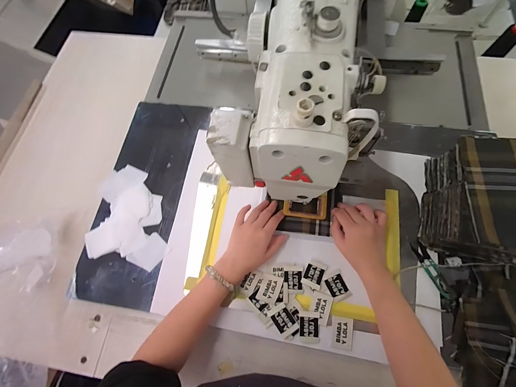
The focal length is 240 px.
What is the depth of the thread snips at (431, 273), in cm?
42.9
